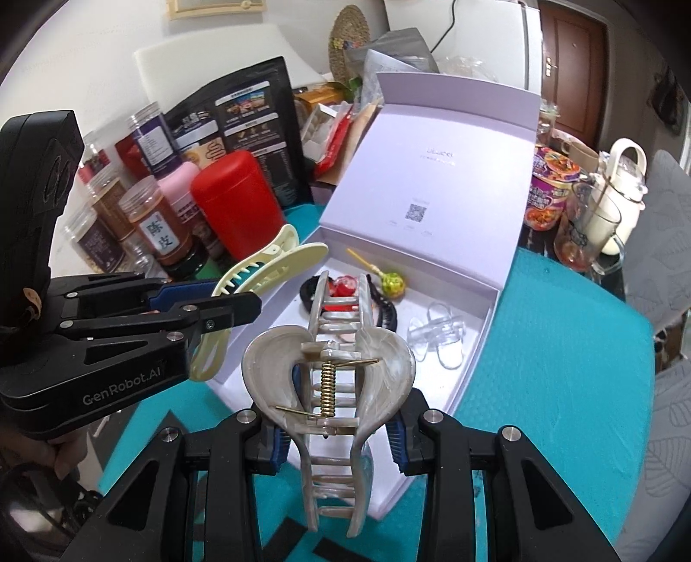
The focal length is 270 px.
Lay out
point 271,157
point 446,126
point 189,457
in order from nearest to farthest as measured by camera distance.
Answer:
point 189,457 → point 446,126 → point 271,157

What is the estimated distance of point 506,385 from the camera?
213 millimetres

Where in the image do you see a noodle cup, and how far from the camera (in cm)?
[546, 189], 26.3 cm

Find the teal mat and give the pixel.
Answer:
[561, 389]

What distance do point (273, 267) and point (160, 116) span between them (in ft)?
1.098

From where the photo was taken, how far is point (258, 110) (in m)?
0.306

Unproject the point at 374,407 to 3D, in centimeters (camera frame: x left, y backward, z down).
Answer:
(-1.1, -7.5, 3.4)

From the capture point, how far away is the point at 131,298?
120 millimetres

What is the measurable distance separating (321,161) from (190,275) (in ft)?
0.830

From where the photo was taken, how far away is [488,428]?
19.6 cm

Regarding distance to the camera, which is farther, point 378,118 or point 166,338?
point 378,118

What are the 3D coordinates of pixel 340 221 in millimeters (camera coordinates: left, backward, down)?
(0, -303, -85)

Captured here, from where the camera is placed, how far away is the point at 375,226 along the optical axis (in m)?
0.282

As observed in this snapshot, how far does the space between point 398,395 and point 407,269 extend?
0.727ft

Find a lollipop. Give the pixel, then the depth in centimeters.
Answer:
(394, 283), 28.2 centimeters

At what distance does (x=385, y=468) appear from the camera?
196 millimetres

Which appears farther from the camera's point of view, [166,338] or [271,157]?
[271,157]

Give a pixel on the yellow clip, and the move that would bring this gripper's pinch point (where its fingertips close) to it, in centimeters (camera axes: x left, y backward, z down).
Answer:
(268, 259), offset (4.4, -2.7, -5.8)

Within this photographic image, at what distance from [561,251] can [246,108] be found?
1.643ft

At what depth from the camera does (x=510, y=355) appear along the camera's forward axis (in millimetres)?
229

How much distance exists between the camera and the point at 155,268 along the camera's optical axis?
27.8cm

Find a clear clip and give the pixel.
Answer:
(440, 333)

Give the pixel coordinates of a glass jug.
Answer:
(605, 215)
